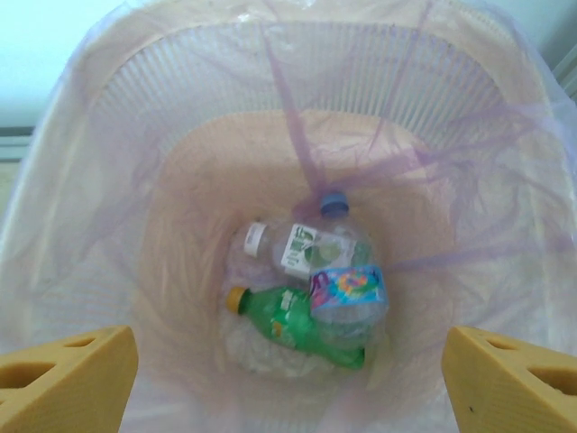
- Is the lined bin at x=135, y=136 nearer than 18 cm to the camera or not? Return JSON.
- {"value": false}
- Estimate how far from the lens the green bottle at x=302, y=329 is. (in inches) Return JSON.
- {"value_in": 14.2}
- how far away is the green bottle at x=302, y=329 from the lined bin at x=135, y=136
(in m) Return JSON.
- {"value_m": 0.240}
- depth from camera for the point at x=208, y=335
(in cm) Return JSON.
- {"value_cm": 38.3}
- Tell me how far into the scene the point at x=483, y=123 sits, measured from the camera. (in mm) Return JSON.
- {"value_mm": 219}
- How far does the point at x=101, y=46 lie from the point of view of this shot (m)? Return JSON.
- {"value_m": 0.196}
